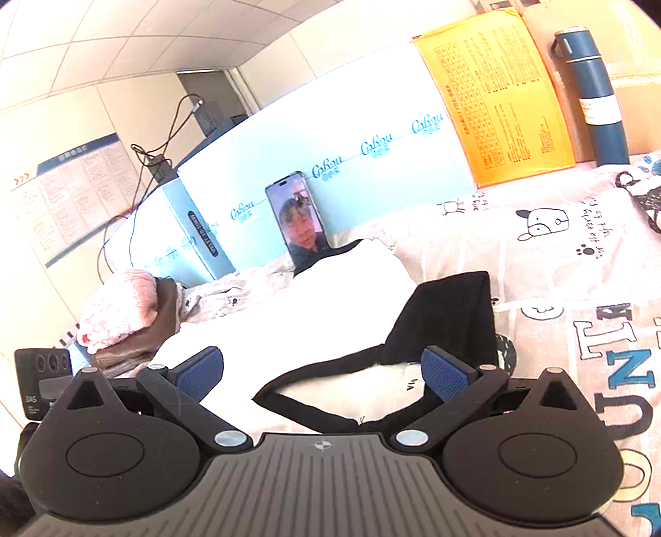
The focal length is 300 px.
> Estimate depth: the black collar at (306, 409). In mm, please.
223 mm
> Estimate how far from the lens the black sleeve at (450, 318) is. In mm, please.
229 mm
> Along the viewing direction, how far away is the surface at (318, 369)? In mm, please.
261 mm
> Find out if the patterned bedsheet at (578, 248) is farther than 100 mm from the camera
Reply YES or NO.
YES
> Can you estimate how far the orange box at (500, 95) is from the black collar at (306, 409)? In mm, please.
524 mm
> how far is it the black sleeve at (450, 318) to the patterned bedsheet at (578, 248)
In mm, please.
157 mm
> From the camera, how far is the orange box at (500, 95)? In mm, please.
377 mm
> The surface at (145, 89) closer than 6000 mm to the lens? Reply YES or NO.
YES
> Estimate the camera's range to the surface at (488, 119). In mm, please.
413 mm
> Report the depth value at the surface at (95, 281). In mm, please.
1898 mm
